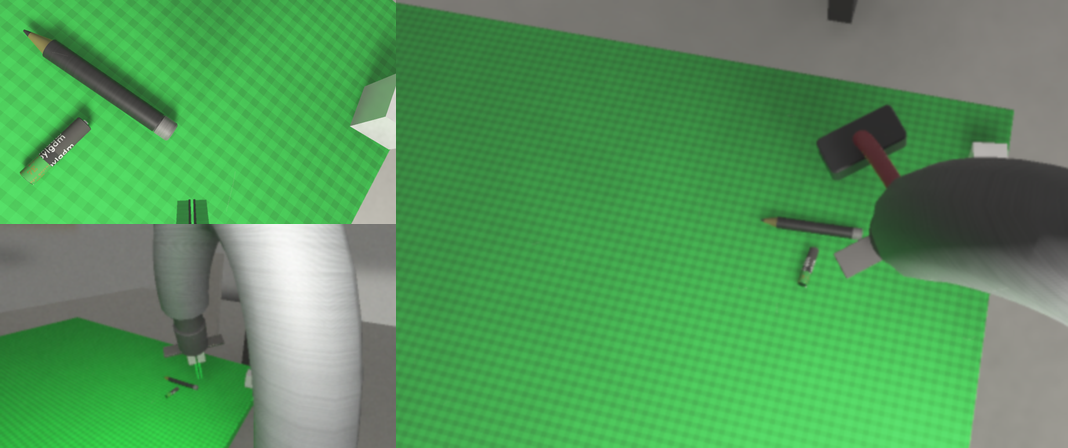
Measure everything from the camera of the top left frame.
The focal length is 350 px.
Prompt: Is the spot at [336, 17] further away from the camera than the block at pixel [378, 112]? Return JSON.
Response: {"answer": true}

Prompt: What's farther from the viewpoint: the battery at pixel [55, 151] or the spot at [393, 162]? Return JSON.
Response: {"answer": "spot at [393, 162]"}

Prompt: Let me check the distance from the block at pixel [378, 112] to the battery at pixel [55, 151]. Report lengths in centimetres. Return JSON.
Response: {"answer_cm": 20.5}

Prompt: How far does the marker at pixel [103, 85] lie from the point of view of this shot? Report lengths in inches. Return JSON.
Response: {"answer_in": 8.3}

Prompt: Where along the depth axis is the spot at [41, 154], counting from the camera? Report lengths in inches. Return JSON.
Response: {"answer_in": 7.8}

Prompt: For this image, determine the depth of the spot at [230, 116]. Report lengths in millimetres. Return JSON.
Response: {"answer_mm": 239}

